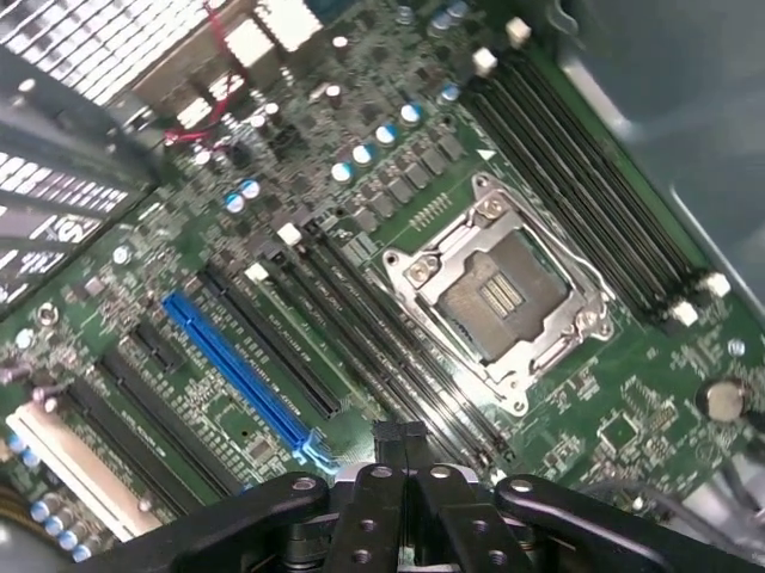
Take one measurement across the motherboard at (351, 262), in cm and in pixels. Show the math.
Physical span ~ 31.1 cm
Edges: (34, 293), (685, 231)
Span in the image = sqrt((685 - 34)**2 + (293 - 231)**2) = 654 px
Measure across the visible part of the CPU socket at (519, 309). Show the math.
Physical span ~ 8.4 cm
Edges: (442, 229), (564, 356)
Span in the image = sqrt((564 - 442)**2 + (356 - 229)**2) = 176 px
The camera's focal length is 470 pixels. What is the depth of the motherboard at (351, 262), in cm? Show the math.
Distance from the camera = focal length * physical span / span in the image = 470 * 31.1 / 654 = 22.4 cm
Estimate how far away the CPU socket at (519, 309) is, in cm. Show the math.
Distance from the camera = focal length * physical span / span in the image = 470 * 8.4 / 176 = 22.4 cm
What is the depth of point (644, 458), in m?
0.235
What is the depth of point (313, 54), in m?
0.204
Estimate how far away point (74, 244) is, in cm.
20.3
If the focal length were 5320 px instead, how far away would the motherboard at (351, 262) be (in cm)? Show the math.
Distance from the camera = focal length * physical span / span in the image = 5320 * 31.1 / 654 = 253.0 cm
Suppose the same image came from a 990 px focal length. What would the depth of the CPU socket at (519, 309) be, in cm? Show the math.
Distance from the camera = focal length * physical span / span in the image = 990 * 8.4 / 176 = 47.2 cm
